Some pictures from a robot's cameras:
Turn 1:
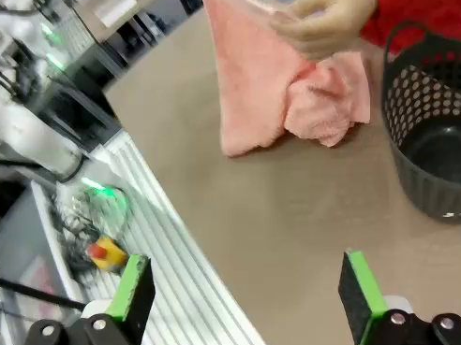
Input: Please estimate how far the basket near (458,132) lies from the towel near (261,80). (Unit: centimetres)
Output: 40.7cm
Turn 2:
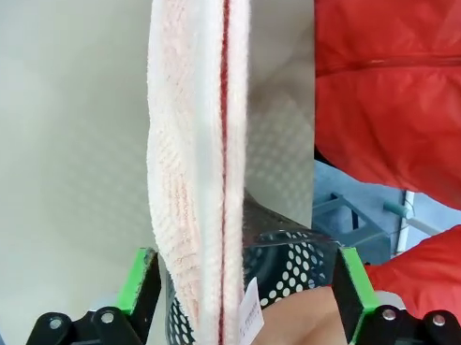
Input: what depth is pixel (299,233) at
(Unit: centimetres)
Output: 35.7cm
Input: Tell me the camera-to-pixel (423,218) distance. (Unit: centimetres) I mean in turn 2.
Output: 183.0cm
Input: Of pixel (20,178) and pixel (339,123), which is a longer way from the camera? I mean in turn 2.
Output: Pixel (339,123)
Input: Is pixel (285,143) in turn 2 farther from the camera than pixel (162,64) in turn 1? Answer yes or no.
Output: No
